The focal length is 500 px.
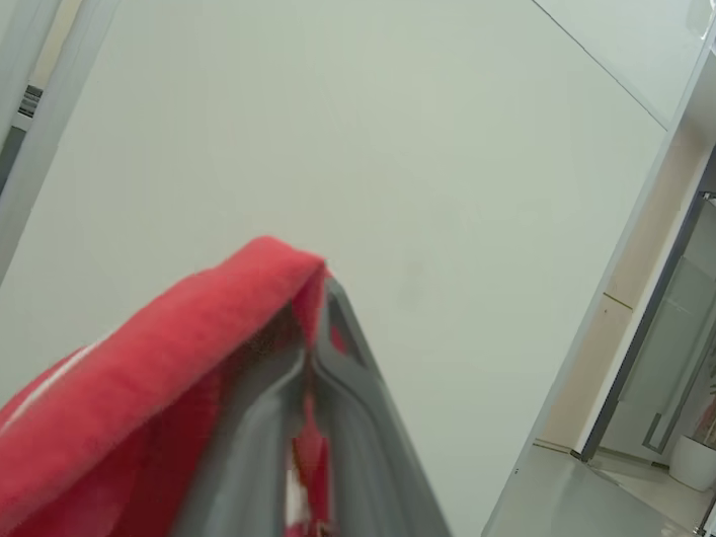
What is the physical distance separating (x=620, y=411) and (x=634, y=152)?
3.379 metres

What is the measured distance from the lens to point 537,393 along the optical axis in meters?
1.016

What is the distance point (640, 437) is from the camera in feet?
13.361

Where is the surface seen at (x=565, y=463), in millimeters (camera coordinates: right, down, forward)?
(1309, 1247, 3408)

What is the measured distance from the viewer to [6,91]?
1.552 ft

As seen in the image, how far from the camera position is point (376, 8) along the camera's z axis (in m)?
0.665

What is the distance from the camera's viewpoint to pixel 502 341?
3.068ft

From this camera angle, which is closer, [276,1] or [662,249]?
[276,1]

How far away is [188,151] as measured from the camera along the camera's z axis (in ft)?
1.903

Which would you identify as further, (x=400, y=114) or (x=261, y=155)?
(x=400, y=114)

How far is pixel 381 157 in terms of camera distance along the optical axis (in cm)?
72.0

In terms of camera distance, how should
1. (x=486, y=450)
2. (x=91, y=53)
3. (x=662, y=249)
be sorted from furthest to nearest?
1. (x=662, y=249)
2. (x=486, y=450)
3. (x=91, y=53)

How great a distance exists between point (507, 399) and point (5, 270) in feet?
2.793

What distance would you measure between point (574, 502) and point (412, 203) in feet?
8.673

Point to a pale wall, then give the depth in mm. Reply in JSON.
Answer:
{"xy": [454, 90], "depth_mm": 760}

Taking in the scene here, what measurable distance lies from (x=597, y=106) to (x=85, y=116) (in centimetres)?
84.2

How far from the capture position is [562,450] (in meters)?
3.661

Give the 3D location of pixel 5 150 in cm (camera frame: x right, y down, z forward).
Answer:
(-38.3, -12.8, 48.7)
